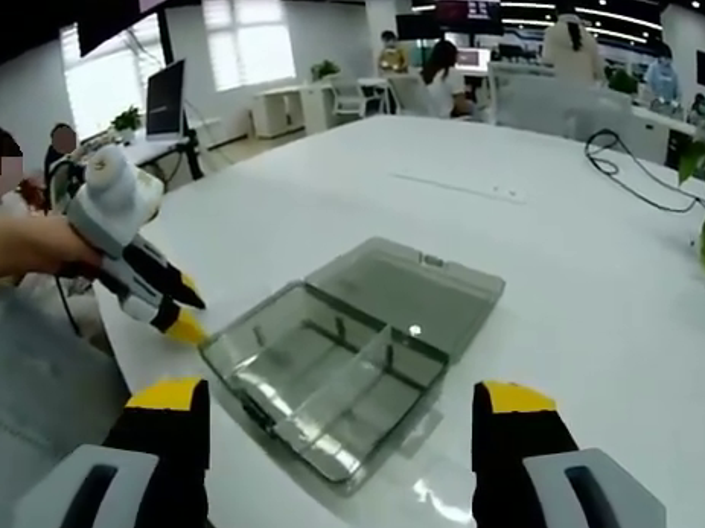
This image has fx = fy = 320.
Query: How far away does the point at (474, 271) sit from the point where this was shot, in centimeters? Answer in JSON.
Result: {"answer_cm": 30.6}
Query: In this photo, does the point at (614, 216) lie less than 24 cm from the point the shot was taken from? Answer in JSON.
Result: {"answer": false}
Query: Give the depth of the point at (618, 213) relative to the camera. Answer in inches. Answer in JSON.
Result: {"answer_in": 16.5}
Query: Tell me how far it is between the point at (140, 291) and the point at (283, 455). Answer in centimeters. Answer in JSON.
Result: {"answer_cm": 17.9}
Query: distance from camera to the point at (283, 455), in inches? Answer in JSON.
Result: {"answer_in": 8.0}
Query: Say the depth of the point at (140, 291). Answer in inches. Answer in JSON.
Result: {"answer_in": 9.2}
